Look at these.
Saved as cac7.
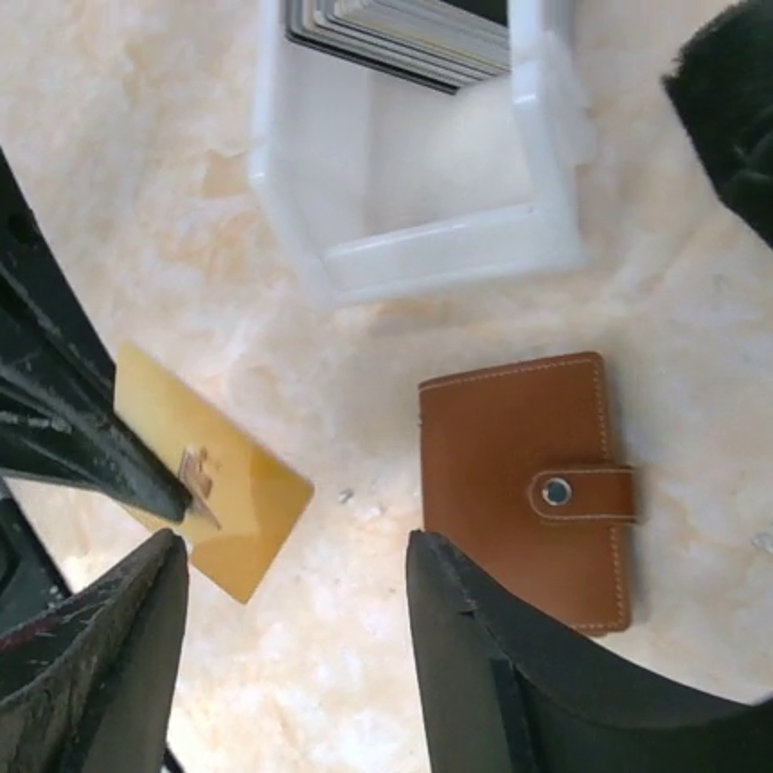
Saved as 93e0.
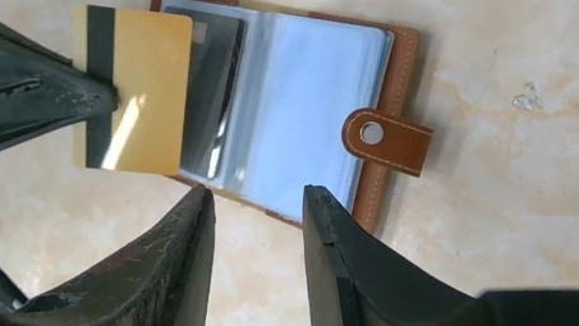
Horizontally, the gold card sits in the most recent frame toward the left.
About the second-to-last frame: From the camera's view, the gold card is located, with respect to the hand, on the left.
